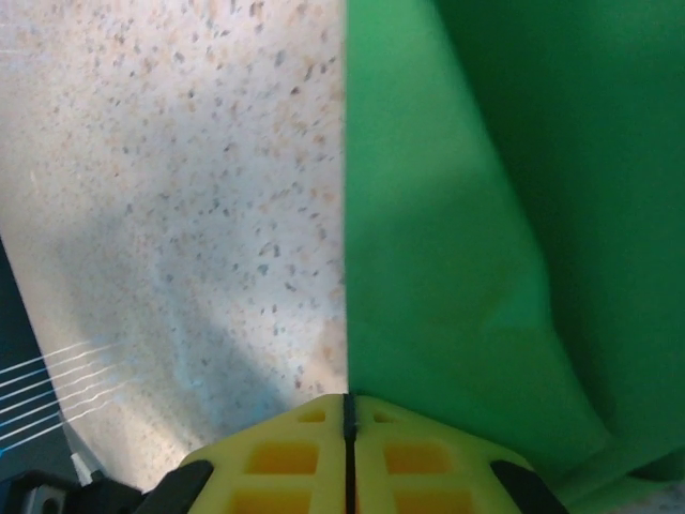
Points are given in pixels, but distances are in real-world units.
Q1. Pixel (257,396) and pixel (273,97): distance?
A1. about 0.095 metres

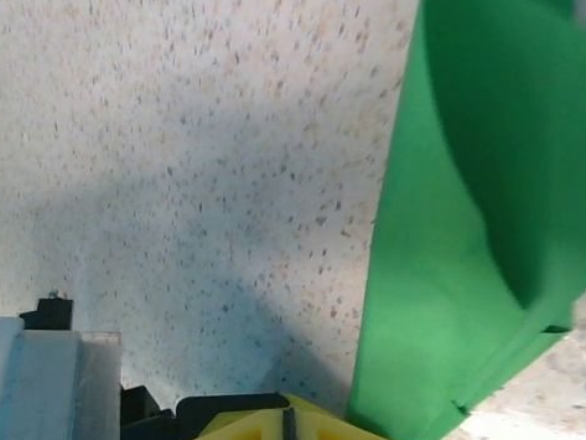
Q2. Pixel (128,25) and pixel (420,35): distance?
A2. about 0.173 metres

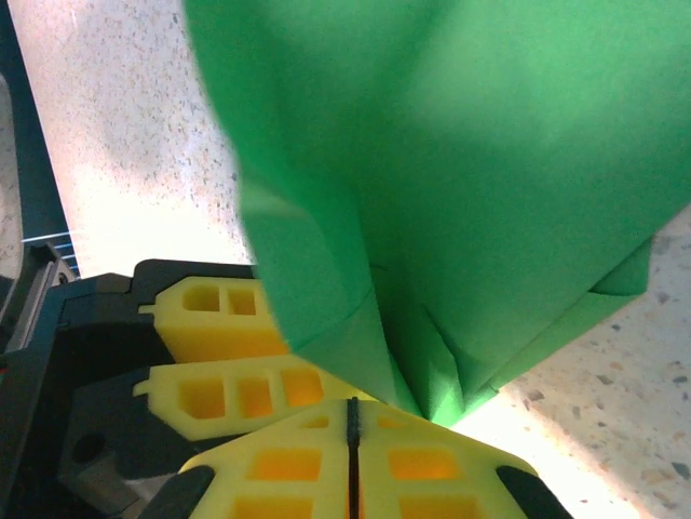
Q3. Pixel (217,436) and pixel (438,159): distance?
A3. about 0.070 metres

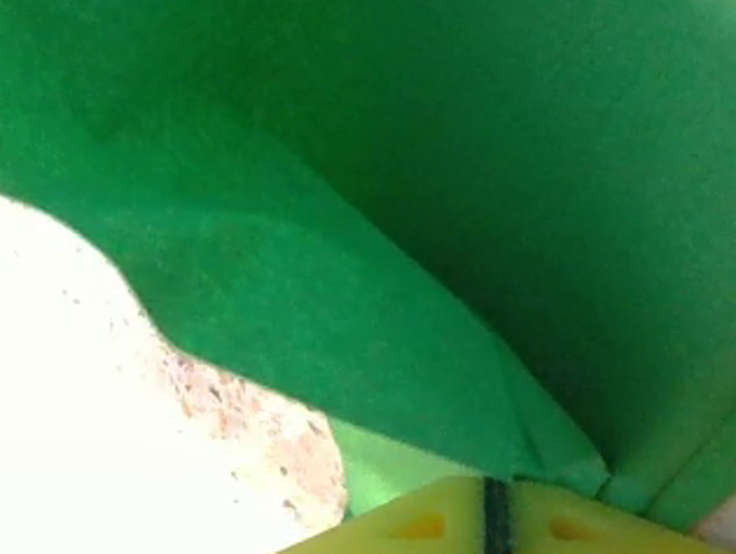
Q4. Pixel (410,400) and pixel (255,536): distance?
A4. about 0.078 metres

